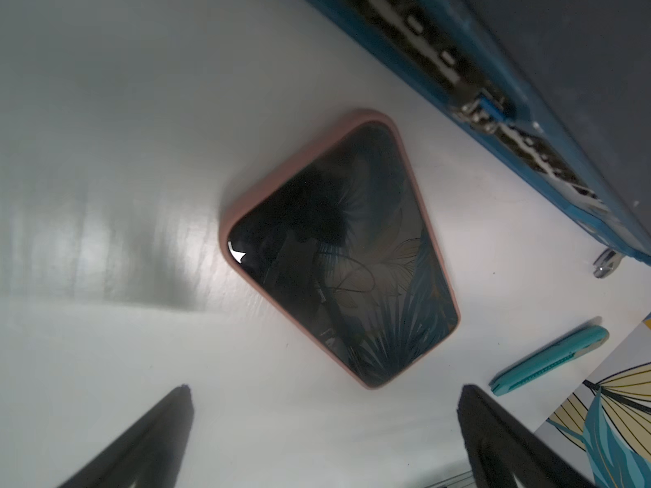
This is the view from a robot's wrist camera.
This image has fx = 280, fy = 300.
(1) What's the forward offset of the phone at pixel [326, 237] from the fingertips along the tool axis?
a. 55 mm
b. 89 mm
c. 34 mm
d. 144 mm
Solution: c
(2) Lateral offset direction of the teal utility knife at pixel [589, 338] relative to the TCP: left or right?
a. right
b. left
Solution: a
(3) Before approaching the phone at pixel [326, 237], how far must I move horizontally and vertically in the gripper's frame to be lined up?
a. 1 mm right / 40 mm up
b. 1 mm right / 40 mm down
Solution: a
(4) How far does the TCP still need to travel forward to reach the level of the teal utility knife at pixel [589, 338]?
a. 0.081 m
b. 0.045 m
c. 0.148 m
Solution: c
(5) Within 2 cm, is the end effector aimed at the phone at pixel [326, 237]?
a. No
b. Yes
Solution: a
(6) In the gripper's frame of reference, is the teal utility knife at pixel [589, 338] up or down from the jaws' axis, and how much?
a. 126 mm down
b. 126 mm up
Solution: a
